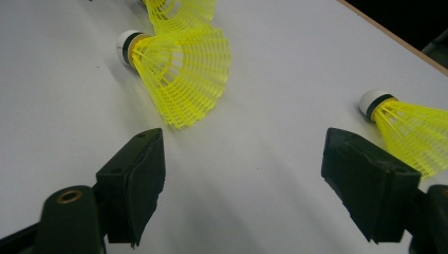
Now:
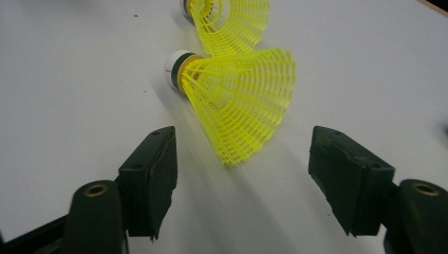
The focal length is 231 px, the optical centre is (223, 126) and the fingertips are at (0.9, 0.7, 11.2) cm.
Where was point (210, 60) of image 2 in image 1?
[156, 38]
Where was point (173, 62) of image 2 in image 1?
[124, 40]
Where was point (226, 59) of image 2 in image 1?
[170, 37]
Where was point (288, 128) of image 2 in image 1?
[227, 100]
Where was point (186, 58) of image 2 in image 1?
[135, 36]
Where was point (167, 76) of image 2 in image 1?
[118, 52]
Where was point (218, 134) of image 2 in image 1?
[165, 104]
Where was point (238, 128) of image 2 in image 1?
[183, 100]
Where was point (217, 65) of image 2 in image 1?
[162, 42]
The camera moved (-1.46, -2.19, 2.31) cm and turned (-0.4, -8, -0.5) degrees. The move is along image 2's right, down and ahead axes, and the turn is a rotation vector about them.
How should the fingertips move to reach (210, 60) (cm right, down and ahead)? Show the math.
In image 1: (156, 38)
Lens distortion: small
Without the rotation = (156, 38) rotated by (0.4, 8, 0.5) degrees = (190, 38)
Parallax in y = 38 - 60 = -22 px
Pixels from centre = 38 - 126 = -88 px
Depth = (focal length · move down - pixels from centre · move ahead) / parallax = (231 · (-2.19) - (-88) · 2.31) / (-22) = (-505.89 - (-203.28)) / (-22) = -302.61 / (-22) = 13.8 cm
Right of the camera = (x - centre x) · depth / focal length = (210 - 223) · 13.8 / 231 = -0.8 cm
Down from the camera = (y - centre y) · depth / focal length = (60 - 126) · 13.8 / 231 = -3.9 cm
From the fingertips = (right, down, depth) - fingertips = (-0.8, -3.9, 13.8) - (0.9, 0.7, 11.2) = (-1.7, -4.6, 2.6) cm
Between the fingers? no
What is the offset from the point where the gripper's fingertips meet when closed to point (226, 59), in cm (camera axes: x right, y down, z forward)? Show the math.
In image 1: (170, 37)
Lens distortion: small
Without the rotation = (170, 37) rotated by (0.4, 8, 0.5) degrees = (204, 37)
Parallax in x = 204 - 226 = -22 px
Pixels from centre = 204 - 223 = -19 px
Depth = (focal length · move right - pixels from centre · move ahead) / parallax = (231 · (-1.46) - (-19) · 2.31) / (-22) = (-337.26 - (-43.89)) / (-22) = -293.37 / (-22) = 13.3 cm
Right of the camera = (x - centre x) · depth / focal length = (226 - 223) · 13.3 / 231 = 0.2 cm
Down from the camera = (y - centre y) · depth / focal length = (59 - 126) · 13.3 / 231 = -3.9 cm
From the fingertips = (right, down, depth) - fingertips = (0.2, -3.9, 13.3) - (0.9, 0.7, 11.2) = (-0.7, -4.6, 2.1) cm
Between the fingers? no
